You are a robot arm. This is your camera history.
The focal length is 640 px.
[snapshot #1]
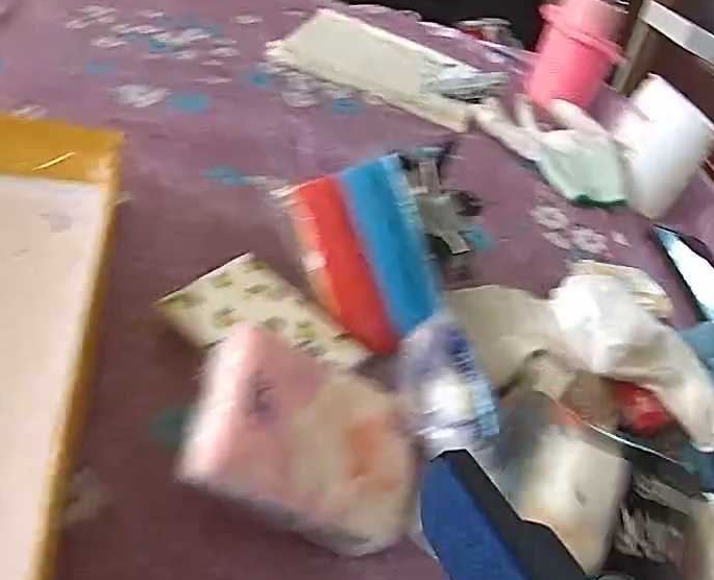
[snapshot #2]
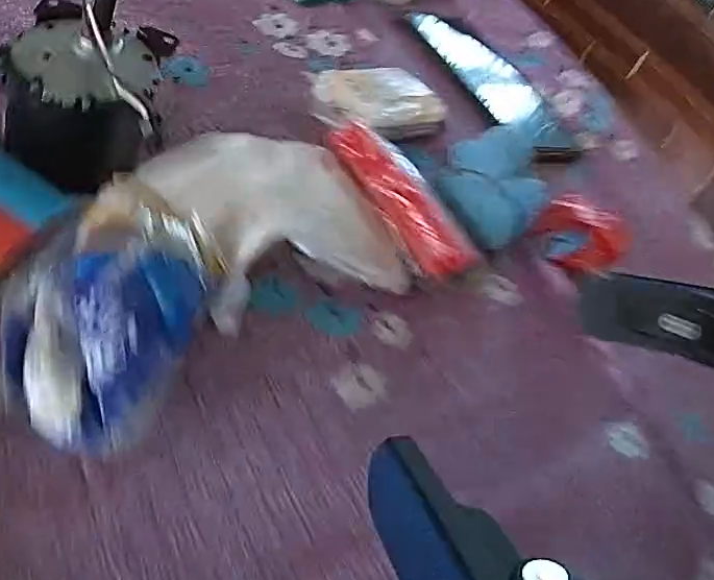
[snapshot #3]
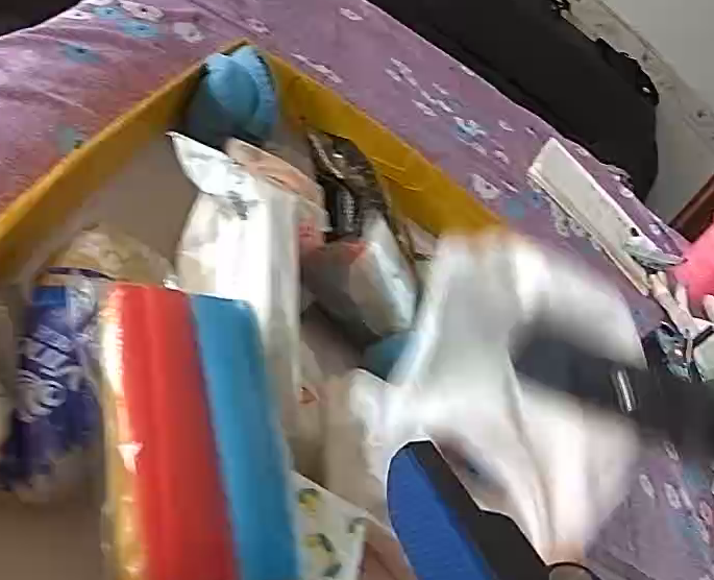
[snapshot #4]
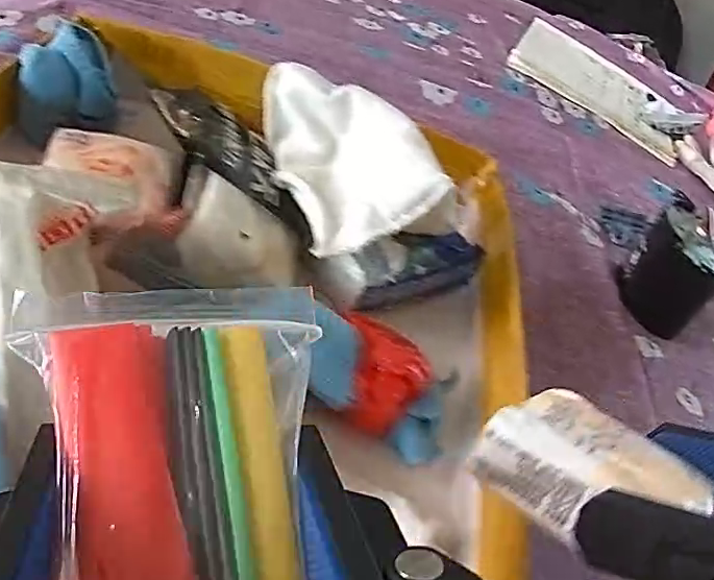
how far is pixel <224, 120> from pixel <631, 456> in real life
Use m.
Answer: 0.193 metres or so.
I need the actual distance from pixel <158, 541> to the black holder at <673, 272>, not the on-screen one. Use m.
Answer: Around 0.318 metres.
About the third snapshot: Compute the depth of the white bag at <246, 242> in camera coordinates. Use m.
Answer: About 0.202 metres from the camera.
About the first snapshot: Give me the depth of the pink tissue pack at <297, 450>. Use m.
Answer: 0.191 metres from the camera.
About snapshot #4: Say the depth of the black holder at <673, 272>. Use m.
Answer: Roughly 0.332 metres.
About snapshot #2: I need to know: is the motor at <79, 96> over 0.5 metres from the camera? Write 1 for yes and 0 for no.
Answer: 0
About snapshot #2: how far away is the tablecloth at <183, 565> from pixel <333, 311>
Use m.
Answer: Estimated: 0.117 metres.
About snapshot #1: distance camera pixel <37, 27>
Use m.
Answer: The depth is 0.464 metres.
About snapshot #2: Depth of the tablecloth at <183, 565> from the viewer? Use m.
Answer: Roughly 0.166 metres.
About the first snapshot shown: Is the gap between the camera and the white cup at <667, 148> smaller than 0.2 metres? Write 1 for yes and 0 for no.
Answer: 0
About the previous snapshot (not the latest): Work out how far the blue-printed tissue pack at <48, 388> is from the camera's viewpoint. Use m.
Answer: Around 0.147 metres.
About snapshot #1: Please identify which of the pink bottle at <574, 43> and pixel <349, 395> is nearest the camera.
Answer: Pixel <349, 395>, by the look of it.
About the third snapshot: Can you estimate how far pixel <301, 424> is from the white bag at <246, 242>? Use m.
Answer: It's about 0.060 metres.
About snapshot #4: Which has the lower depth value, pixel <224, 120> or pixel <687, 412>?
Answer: Pixel <224, 120>, I think.
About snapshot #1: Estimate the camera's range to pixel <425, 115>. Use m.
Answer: Looks like 0.535 metres.
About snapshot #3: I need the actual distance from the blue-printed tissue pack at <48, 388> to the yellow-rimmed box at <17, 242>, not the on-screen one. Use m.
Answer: Just about 0.050 metres.
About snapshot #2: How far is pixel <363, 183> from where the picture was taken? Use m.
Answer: Maybe 0.275 metres.
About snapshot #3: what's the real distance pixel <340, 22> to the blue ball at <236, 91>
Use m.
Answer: Approximately 0.411 metres.
